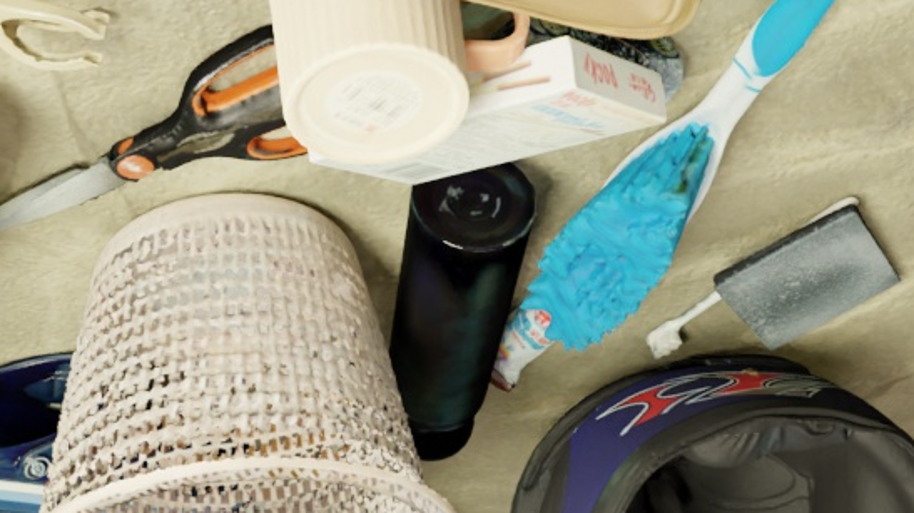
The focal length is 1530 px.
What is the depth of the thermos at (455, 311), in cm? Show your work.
Edges: (479, 169), (436, 460)
Physical size across the line of sight ≈ 17.3 cm
Apparent size = sqrt((479 - 436)^2 + (460 - 169)^2) = 294 px
Depth = focal length * physical size / apparent size = 1530 * 17.3 / 294 = 90.0 cm
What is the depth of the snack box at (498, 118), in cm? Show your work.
Edges: (309, 158), (657, 73)
Physical size across the line of sight ≈ 17.3 cm
Apparent size = sqrt((657 - 309)^2 + (158 - 73)^2) = 358 px
Depth = focal length * physical size / apparent size = 1530 * 17.3 / 358 = 73.9 cm
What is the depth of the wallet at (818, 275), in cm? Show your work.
Edges: (738, 317), (877, 241)
Physical size across the line of sight ≈ 9.8 cm
Apparent size = sqrt((877 - 738)^2 + (317 - 241)^2) = 158 px
Depth = focal length * physical size / apparent size = 1530 * 9.8 / 158 = 94.9 cm
